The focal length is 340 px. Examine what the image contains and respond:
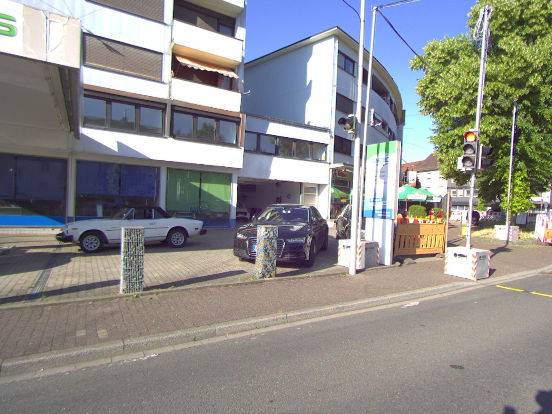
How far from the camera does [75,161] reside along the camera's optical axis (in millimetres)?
14939

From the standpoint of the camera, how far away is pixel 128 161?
51.9 feet

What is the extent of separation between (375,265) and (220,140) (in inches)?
455

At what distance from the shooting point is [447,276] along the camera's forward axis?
7328 mm

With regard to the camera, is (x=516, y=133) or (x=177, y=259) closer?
(x=177, y=259)

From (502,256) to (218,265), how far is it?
8983mm

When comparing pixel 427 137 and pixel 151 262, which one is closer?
pixel 151 262

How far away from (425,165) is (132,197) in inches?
2792

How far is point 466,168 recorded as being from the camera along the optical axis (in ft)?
25.6

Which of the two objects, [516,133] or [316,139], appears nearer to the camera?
[516,133]

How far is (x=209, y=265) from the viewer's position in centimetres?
760

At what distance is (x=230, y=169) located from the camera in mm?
18242

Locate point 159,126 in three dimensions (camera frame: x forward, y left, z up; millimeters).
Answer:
(15857, 5316, 3563)

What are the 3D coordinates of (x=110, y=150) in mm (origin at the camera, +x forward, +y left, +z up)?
(14888, 7059, 2325)

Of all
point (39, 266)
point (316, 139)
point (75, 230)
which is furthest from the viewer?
point (316, 139)

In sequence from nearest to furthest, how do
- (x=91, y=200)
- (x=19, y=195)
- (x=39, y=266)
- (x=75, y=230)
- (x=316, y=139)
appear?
1. (x=39, y=266)
2. (x=75, y=230)
3. (x=19, y=195)
4. (x=91, y=200)
5. (x=316, y=139)

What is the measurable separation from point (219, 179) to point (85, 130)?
631 centimetres

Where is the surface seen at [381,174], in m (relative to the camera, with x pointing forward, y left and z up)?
(8.58, -2.71, 0.81)

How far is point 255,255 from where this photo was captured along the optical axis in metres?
6.53

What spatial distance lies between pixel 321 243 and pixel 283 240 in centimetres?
363

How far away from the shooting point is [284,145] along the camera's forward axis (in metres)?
24.2

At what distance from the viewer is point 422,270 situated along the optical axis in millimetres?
7850

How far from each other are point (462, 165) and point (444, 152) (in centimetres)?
904
